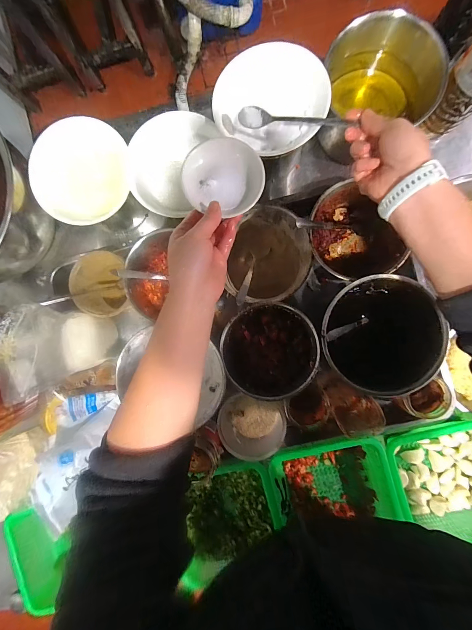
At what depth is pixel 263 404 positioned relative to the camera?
48.3 centimetres

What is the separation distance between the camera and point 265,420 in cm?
48.5

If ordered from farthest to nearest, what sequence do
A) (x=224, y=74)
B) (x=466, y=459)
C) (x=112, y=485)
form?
1. (x=466, y=459)
2. (x=224, y=74)
3. (x=112, y=485)

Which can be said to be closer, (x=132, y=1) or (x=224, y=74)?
(x=224, y=74)

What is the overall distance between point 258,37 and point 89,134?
4.399 feet

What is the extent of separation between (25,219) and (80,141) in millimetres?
149

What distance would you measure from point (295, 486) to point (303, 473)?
0.031 m

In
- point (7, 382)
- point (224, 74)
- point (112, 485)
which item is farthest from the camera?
point (224, 74)

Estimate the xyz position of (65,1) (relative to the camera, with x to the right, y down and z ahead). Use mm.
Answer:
(-954, -1749, 1605)

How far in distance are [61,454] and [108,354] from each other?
158mm

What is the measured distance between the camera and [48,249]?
20.60 inches

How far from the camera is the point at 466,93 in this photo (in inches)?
14.62

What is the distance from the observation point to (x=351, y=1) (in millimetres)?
1272

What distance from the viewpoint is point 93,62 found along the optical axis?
1.250 meters

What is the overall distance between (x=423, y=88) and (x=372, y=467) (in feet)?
1.864

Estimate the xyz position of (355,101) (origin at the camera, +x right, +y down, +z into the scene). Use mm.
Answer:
(191, -342, 460)

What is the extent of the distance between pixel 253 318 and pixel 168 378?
0.190 meters

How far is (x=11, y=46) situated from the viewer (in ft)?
4.720

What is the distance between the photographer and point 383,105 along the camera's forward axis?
44.8cm

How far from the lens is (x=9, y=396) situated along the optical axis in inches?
13.49

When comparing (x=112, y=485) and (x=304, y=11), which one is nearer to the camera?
(x=112, y=485)

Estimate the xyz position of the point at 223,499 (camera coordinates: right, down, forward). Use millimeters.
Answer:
(-22, 322, 500)

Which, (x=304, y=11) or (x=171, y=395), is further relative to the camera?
(x=304, y=11)
